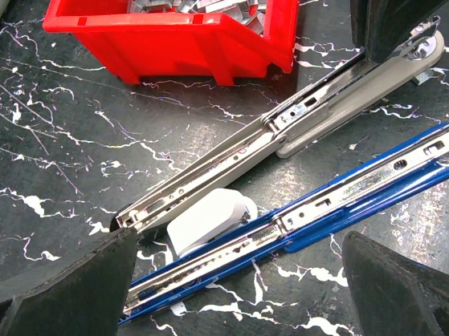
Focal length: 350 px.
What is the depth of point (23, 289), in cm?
8.1
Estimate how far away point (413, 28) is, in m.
0.21
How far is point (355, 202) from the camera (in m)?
0.22
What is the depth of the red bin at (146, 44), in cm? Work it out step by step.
Actual span ~ 16.4 cm
Opposite edges: (80, 42), (293, 42)
Apparent span = 293 - 80 = 213 px
Depth = focal length * actual span / apparent span = 350 * 16.4 / 213 = 26.9 cm
